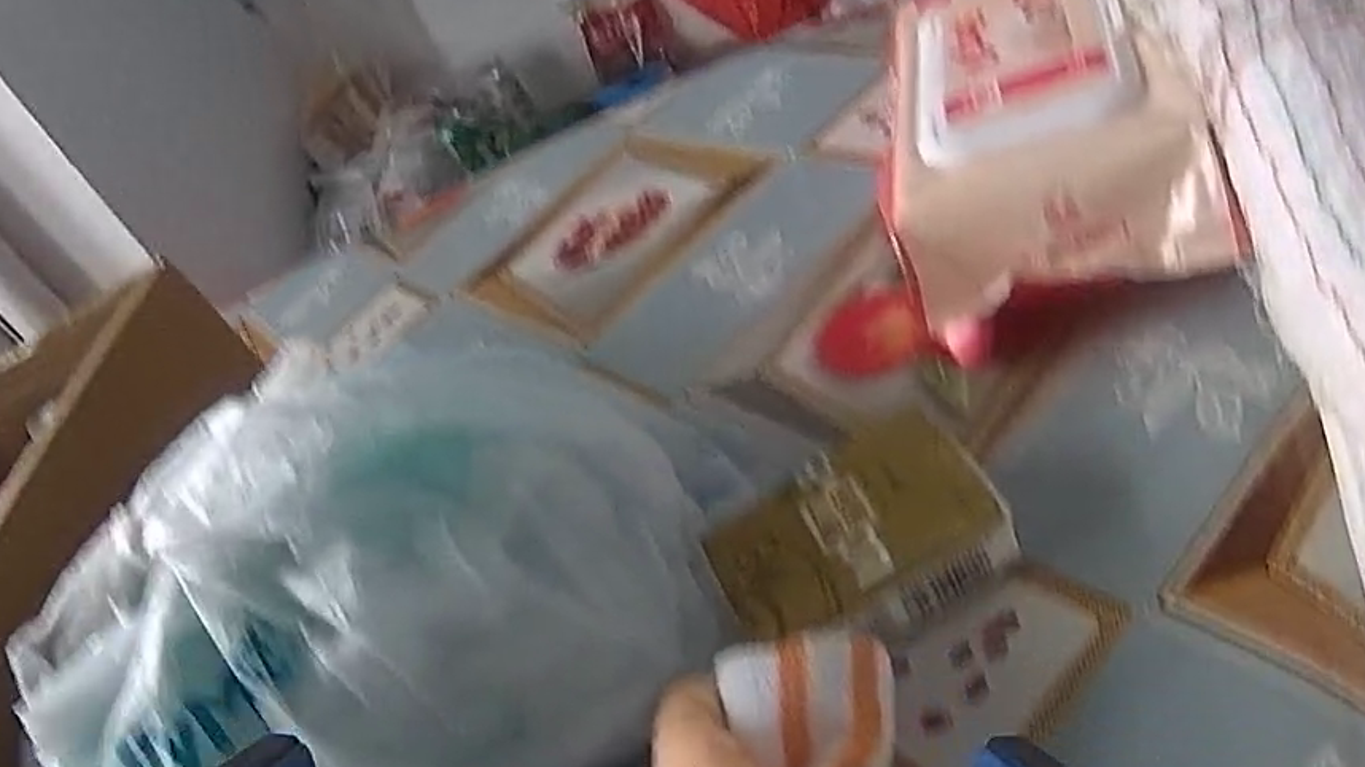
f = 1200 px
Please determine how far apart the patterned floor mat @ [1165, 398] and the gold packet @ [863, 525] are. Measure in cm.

9.9 cm.

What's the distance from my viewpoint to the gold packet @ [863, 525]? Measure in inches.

12.5 in.

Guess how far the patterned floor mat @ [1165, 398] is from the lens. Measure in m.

0.322 m.

